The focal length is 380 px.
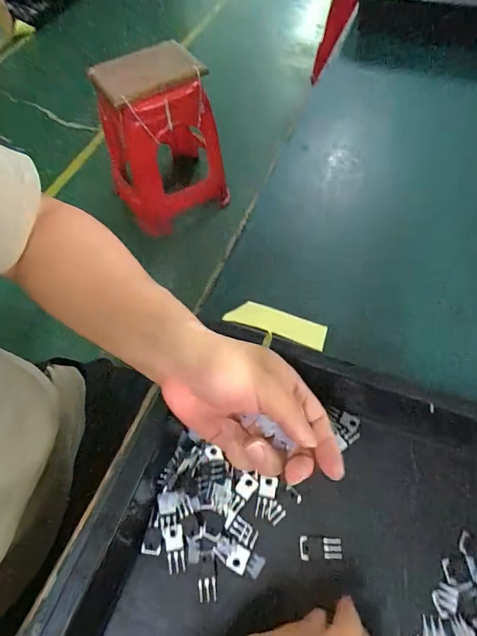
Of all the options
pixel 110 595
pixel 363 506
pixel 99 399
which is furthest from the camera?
pixel 99 399

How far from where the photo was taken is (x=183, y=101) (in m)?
1.190

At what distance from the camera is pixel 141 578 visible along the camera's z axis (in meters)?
0.311

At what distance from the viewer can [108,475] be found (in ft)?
1.172

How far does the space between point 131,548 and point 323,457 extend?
182mm

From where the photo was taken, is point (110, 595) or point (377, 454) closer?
point (110, 595)

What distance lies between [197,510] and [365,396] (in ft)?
0.585

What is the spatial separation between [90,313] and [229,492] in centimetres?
19.6

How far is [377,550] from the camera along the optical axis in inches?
12.58

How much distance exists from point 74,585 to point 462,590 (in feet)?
1.011

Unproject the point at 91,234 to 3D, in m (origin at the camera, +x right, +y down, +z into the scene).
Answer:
(-0.131, -0.075, 0.343)

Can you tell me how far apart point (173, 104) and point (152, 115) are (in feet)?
0.328

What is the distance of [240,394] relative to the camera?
0.266 metres

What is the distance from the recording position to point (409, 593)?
304 mm

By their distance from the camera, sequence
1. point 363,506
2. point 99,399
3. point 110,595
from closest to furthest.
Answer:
point 110,595 → point 363,506 → point 99,399

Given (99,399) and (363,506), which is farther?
(99,399)

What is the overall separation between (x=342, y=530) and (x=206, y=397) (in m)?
0.176

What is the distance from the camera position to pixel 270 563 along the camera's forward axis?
1.042ft

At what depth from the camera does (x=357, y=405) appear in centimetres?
37.4

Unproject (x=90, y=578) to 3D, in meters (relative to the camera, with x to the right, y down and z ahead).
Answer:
(-0.119, 0.210, 0.309)

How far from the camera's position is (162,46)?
119.8 centimetres

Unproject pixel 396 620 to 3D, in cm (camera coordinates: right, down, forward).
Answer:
(12.1, 23.3, 29.5)

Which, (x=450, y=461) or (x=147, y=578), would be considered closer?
(x=147, y=578)
